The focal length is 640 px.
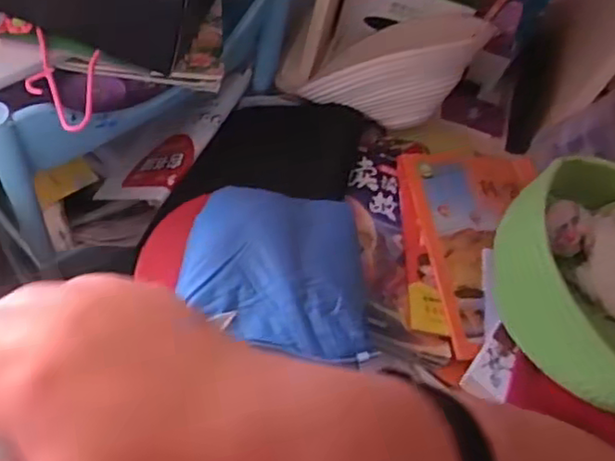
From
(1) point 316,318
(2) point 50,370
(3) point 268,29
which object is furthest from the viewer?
(3) point 268,29

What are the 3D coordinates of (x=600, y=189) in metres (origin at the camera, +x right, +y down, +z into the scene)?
(0.296, -0.045, 0.710)

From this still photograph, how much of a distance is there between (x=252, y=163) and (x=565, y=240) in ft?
1.24

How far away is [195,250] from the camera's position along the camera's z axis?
64.4cm

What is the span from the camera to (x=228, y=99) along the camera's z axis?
2.834 ft

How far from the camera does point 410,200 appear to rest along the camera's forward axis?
0.80 meters

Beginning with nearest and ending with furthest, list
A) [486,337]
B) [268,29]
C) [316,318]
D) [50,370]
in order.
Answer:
1. [50,370]
2. [316,318]
3. [486,337]
4. [268,29]

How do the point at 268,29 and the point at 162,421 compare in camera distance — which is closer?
the point at 162,421

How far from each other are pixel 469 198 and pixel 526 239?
169 mm

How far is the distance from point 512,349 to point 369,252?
0.571 feet

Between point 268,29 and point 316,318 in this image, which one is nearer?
point 316,318

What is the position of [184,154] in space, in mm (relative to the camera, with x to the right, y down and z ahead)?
(-162, -99, 820)

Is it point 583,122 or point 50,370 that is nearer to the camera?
point 50,370

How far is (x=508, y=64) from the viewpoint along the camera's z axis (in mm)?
906

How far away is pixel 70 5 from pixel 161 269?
326 millimetres

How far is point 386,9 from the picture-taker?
865mm

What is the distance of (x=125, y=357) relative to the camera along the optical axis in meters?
0.21

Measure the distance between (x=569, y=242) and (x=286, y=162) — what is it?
0.33 metres

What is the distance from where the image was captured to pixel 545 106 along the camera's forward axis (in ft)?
2.77

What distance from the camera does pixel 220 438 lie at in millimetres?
204

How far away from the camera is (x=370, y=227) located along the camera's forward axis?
0.77 meters

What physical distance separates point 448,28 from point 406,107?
11.3 centimetres

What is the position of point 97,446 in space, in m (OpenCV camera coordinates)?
(-0.064, 0.066, 0.197)
